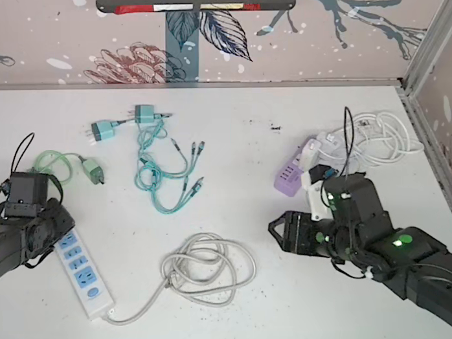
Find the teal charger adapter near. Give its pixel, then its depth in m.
(101, 131), 1.117 m
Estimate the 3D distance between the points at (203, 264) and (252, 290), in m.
0.10
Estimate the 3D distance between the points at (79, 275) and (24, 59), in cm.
61.2
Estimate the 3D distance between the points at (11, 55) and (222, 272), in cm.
76.0
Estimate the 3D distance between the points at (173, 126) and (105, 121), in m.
0.17
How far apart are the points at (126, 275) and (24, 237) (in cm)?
30.7
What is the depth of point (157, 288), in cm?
89.3
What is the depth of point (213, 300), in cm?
87.7
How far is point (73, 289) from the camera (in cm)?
87.5
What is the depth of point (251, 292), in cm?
88.8
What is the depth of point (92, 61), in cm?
124.9
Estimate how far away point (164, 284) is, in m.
0.89
